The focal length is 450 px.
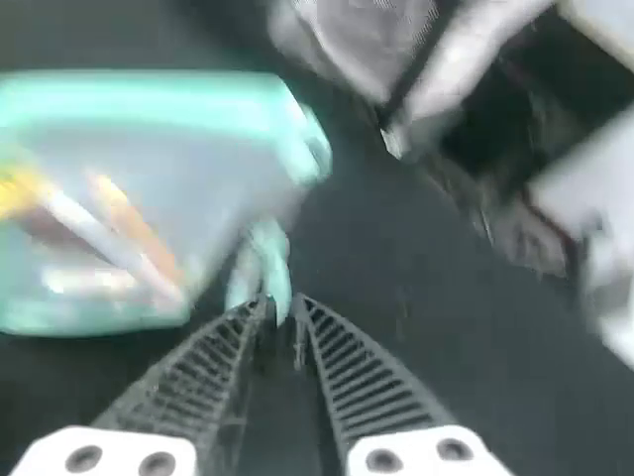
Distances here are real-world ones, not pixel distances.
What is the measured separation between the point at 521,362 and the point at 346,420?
1.289 ft

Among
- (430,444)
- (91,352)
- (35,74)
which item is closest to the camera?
(430,444)

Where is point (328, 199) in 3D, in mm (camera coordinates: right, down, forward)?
(17, -31, 444)

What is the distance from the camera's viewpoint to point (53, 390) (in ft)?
0.947

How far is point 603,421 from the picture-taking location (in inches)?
16.39

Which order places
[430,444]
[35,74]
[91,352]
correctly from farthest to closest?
[35,74] → [91,352] → [430,444]

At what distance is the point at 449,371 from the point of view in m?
0.391

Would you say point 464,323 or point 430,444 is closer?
point 430,444

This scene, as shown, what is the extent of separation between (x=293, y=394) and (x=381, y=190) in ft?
0.761

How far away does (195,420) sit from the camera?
85 mm

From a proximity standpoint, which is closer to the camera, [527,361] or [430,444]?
[430,444]

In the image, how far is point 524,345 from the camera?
0.432m

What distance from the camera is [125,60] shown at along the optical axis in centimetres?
44.6

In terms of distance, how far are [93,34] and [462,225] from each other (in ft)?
1.402

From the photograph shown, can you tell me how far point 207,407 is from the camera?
0.291 ft

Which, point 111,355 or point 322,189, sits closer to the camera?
point 111,355

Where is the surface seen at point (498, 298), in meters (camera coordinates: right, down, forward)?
(0.187, 0.068, 0.452)

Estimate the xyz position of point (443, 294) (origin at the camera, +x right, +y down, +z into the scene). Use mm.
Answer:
(127, 61, 432)

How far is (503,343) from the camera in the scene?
42.5 centimetres

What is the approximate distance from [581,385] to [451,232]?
7.42 inches

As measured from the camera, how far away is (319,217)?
1.409ft

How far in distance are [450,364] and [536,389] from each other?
0.089 meters

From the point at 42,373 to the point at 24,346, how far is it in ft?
0.071
